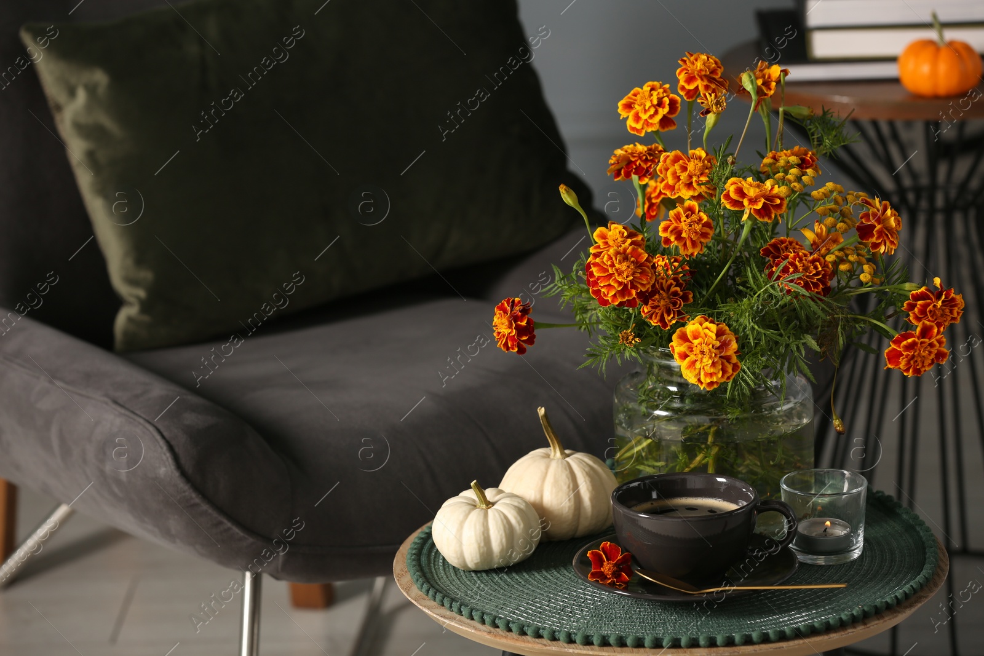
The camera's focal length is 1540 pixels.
> In the real world, how wide is the white pumpkin at (563,488)? Tell me briefly.
About 81 millimeters across.
> Could you tell me the width of the marigold bouquet at (738,249)? Tell me briefly.
298 millimeters or so.
> Determine the length of the glass jar vase at (710,426). Tell me briefly.
Roughly 147 millimeters at its longest.
> From the image, estimate how long the green knitted placemat at (682,624) really is. Tell me briefly.
It comes to about 348 millimeters.
> Is it the dark saucer at (733,576) or the dark brown coffee cup at (693,532) that's larger? Tell me briefly.
In real life, the dark saucer.
